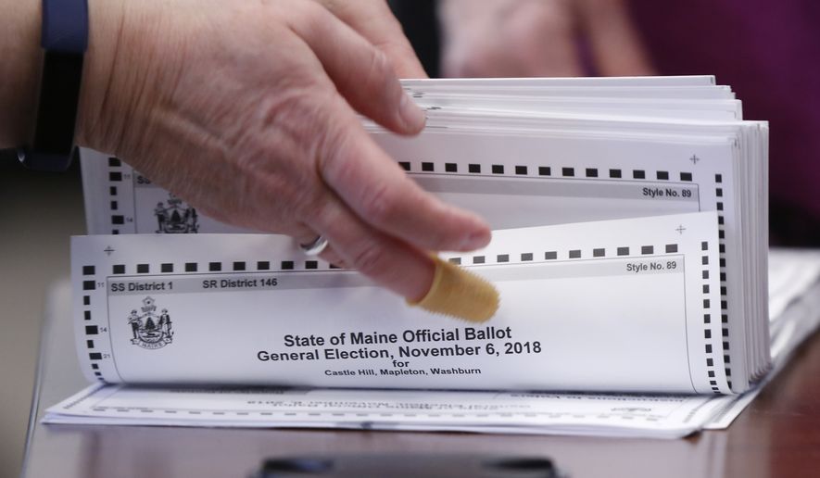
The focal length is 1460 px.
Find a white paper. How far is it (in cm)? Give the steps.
Position in the image: (392, 342)
Opposite edges: (77, 314), (716, 309)
Size in the image = sqrt((716 - 77)^2 + (314 - 309)^2) = 639 px
Actual size ≈ 21.4 cm
Depth = focal length * actual size / size in the image = 1460 * 21.4 / 639 = 48.9 cm
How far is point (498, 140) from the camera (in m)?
0.493
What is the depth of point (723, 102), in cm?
49.2
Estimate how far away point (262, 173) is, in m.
0.468
